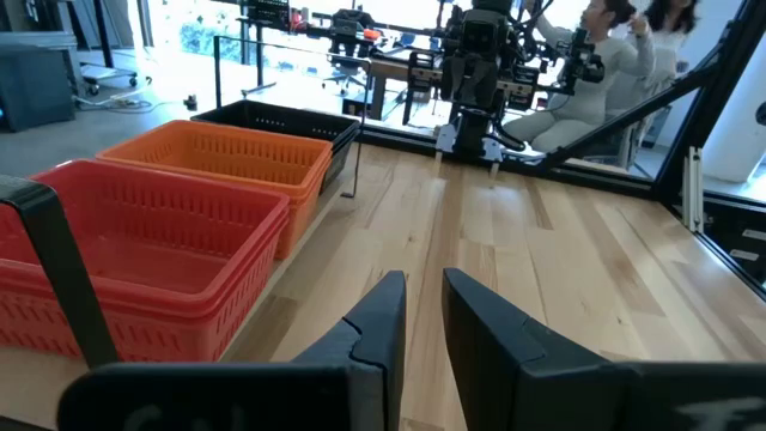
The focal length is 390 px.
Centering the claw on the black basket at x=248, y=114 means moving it 18 cm left and 1 cm up.
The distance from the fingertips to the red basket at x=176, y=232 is 24 cm.
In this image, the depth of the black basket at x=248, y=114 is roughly 48 cm.
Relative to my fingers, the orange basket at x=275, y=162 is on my left.
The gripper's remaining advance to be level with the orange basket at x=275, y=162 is 27 cm.
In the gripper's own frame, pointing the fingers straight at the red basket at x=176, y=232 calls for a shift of 17 cm left and 5 cm down.
